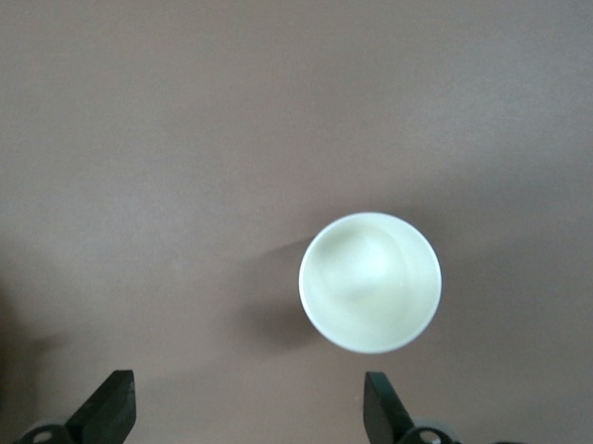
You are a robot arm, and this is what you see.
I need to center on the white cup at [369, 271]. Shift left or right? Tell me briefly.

To reach the white cup at [369, 271], the hand has to go right.

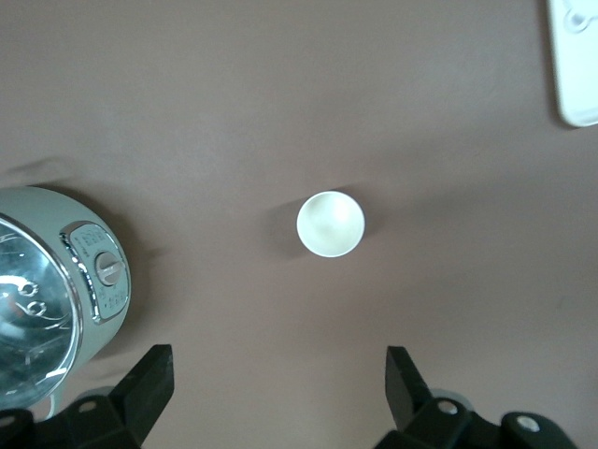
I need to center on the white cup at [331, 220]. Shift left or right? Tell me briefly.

To reach the white cup at [331, 220], the hand has to go right.

